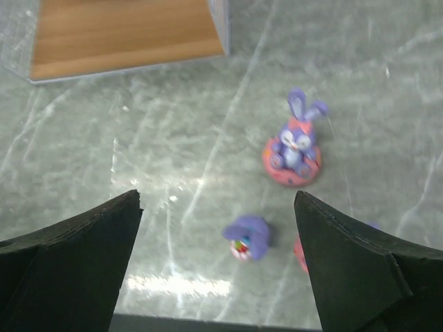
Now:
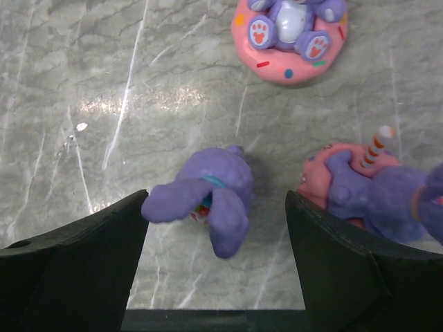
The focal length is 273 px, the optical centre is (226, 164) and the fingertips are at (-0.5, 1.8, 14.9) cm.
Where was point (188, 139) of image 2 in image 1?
[233, 211]
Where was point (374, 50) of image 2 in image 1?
[336, 172]
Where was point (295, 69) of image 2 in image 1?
[293, 179]
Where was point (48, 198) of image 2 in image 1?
[144, 238]
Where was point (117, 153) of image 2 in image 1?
[191, 215]
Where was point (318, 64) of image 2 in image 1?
[305, 178]
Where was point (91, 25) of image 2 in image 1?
[187, 146]
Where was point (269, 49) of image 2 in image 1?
[280, 169]
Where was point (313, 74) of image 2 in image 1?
[302, 182]
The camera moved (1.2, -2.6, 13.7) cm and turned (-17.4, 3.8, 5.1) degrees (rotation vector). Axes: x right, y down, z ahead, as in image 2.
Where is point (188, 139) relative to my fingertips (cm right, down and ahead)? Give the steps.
In image 1: (233, 211)
Lens distortion: small
With the camera's turn undone = (233, 211) rotated by (17.4, -3.8, -5.1) degrees = (215, 128)
Disparity in x = 215 - 188 = 27 px
Pixels from centre = 215 - 226 = -11 px
Depth = (focal length * move right - pixels from centre * move ahead) / disparity = (273 * 1.2 - (-11) * 13.7) / 27 = (327.6 - (-150.7)) / 27 = 478.3 / 27 = 17.7 cm
Right of the camera = (x - centre x) * depth / focal length = (188 - 226) * 17.7 / 273 = -2.5 cm
Down from the camera = (y - centre y) * depth / focal length = (139 - 164) * 17.7 / 273 = -1.6 cm
Offset = (right, down, depth) - fingertips = (-2.5, -1.6, 17.7) - (-0.5, 1.8, 14.9) = (-2.0, -3.4, 2.8) cm
Would closing now pinch that exact spot? no
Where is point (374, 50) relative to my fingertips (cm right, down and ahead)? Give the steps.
In image 1: (336, 172)
Lens distortion: small
With the camera's turn undone = (336, 172) rotated by (17.4, -3.8, -5.1) degrees = (316, 79)
Disparity in x = 316 - 374 = -58 px
Pixels from centre = 316 - 226 = 90 px
Depth = (focal length * move right - pixels from centre * move ahead) / disparity = (273 * 1.2 - 90 * 13.7) / (-58) = (327.6 - 1233) / (-58) = -905.4 / (-58) = 15.6 cm
Right of the camera = (x - centre x) * depth / focal length = (374 - 226) * 15.6 / 273 = 8.5 cm
Down from the camera = (y - centre y) * depth / focal length = (50 - 164) * 15.6 / 273 = -6.5 cm
Offset = (right, down, depth) - fingertips = (8.5, -6.5, 15.6) - (-0.5, 1.8, 14.9) = (9.0, -8.3, 0.7) cm
Would closing now pinch that exact spot? no
